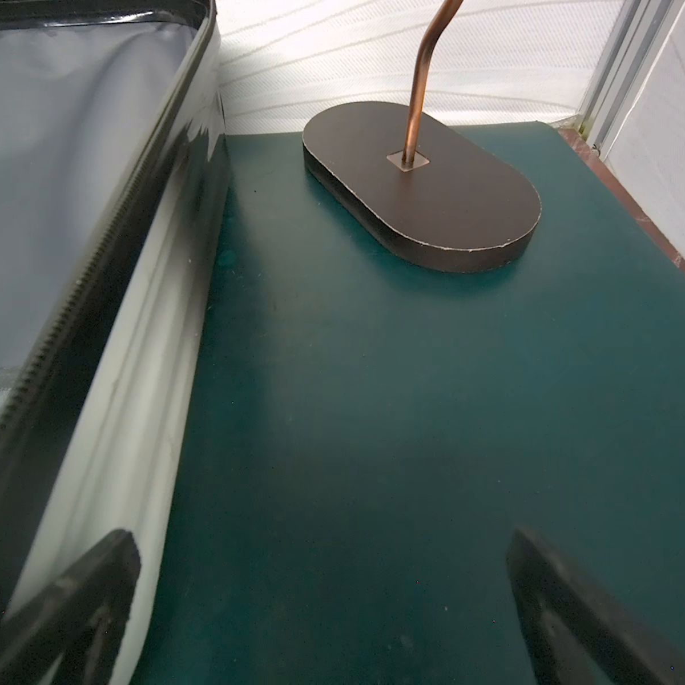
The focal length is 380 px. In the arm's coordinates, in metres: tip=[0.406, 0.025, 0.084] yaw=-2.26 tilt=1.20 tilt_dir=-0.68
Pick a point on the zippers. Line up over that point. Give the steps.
Zippers: pixel (36, 362)
Where the gripper would land: (322, 616)
Gap right in the picture ~ -0.061 m
Gap up in the picture ~ 0.025 m
Picture right, in the arm's axes = (cos(yaw), sin(yaw)) = (cos(-2.26), sin(-2.26)) = (-0.636, -0.772)
Picture up, in the arm's axes = (-sin(yaw), cos(yaw)) = (0.772, -0.636)
Move = gap right * picture right + gap up * picture up = -0.061 * (-0.636, -0.772) + 0.025 * (0.772, -0.636) = (0.058, 0.031) m
Goal = tip + move = (0.406, 0.025) + (0.058, 0.031) = (0.464, 0.056) m
Length of the move = sqrt(0.058**2 + 0.031**2) = 0.066 m
Lined up before moving (within 0.02 m)? 0.066 >= 0.02, so no
